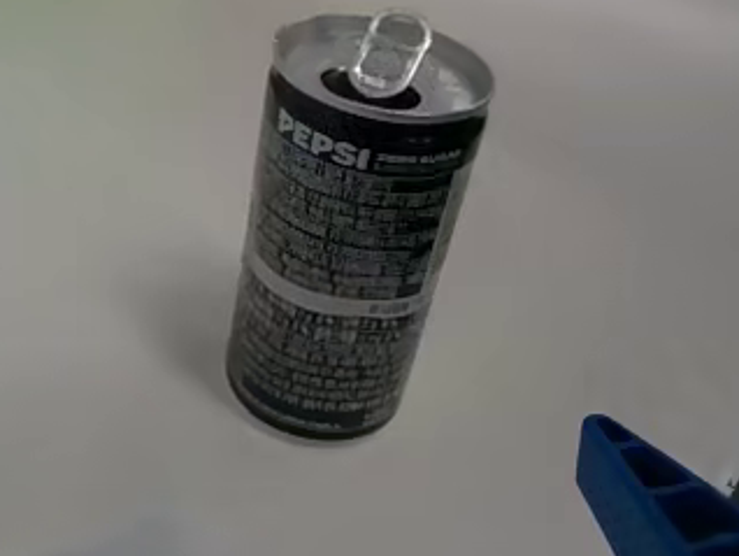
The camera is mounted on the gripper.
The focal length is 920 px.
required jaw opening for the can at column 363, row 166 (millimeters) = 48
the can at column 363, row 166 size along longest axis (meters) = 0.113
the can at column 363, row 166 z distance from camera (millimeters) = 199
